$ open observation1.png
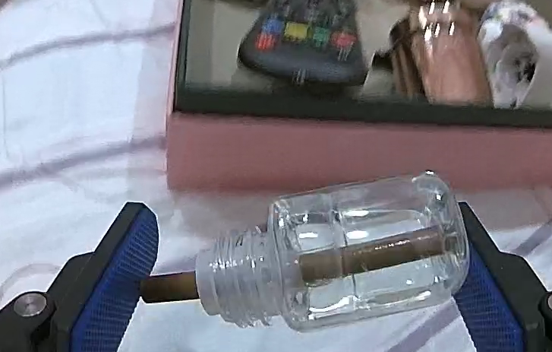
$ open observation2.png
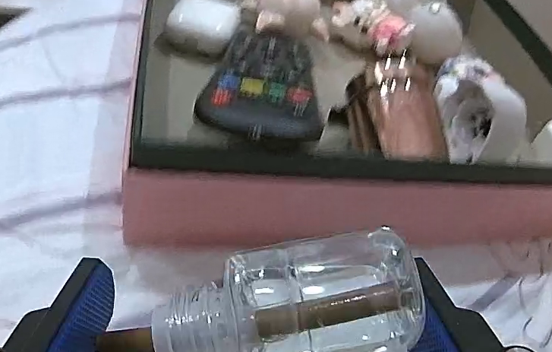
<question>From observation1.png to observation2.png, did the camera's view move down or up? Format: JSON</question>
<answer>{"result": "up"}</answer>
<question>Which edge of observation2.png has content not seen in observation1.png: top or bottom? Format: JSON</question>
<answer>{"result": "top"}</answer>
